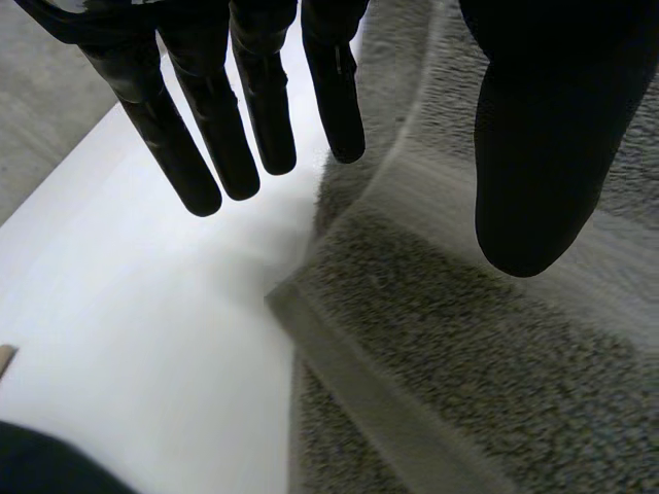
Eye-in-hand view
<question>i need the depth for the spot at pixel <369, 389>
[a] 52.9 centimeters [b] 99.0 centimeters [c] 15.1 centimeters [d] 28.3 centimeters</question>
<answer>c</answer>
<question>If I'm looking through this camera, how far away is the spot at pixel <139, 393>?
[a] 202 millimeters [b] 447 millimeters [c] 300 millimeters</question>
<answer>a</answer>
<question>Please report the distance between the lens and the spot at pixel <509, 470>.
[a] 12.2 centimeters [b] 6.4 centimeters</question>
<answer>a</answer>
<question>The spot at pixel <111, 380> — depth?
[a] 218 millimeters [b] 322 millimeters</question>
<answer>a</answer>
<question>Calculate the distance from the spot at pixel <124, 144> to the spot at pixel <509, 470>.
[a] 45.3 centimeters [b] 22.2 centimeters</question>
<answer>a</answer>
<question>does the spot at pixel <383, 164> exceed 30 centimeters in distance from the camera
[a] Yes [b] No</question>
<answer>b</answer>
